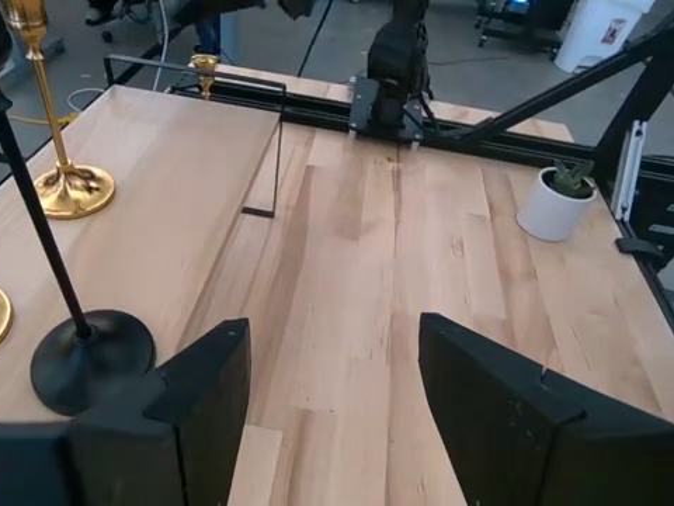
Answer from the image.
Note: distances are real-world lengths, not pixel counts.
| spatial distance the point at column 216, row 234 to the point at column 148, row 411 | 30.6 cm |
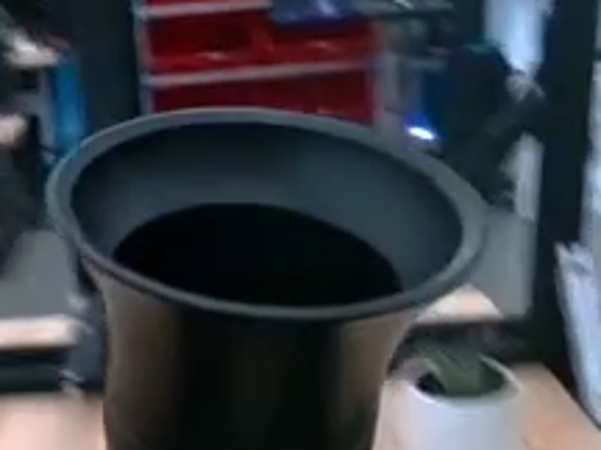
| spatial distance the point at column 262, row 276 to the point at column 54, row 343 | 80.2 cm |
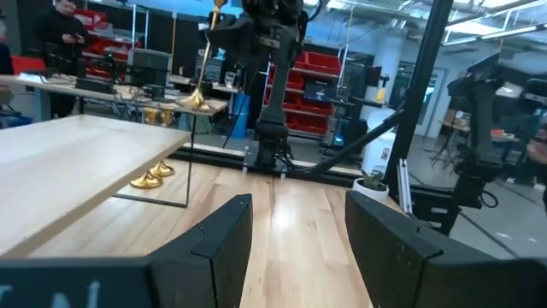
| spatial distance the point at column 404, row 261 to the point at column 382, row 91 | 452.1 cm |
